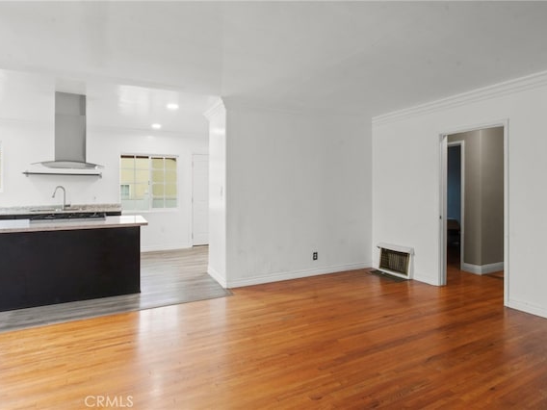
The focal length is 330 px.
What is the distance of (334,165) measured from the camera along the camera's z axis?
510cm

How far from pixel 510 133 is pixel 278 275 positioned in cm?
330

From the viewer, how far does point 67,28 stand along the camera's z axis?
2421 millimetres

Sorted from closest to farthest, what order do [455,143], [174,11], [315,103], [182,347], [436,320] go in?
[174,11], [182,347], [436,320], [315,103], [455,143]

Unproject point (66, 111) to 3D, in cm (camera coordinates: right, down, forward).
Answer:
(-265, -120, 418)

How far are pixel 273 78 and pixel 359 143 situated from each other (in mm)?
2304

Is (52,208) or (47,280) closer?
(47,280)

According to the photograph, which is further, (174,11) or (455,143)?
(455,143)

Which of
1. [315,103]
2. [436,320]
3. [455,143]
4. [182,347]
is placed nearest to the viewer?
[182,347]

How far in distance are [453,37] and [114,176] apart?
620 centimetres

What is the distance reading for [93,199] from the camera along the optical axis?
21.1 feet

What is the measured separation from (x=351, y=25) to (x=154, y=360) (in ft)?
9.59

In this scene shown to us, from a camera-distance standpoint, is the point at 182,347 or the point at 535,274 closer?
the point at 182,347

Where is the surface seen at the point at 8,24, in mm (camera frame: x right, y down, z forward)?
(-1931, -1314, 2371)

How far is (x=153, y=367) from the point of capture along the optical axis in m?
2.41

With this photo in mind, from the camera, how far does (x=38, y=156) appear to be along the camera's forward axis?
6037mm

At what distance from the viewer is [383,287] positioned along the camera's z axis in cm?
437

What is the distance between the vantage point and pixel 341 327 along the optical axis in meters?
3.10

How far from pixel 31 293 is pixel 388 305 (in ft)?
13.0

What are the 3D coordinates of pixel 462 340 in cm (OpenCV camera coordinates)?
(163, 117, 283)

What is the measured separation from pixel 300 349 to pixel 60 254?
115 inches

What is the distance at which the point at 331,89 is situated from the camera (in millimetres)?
3889

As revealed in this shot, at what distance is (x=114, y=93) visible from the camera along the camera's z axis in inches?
162
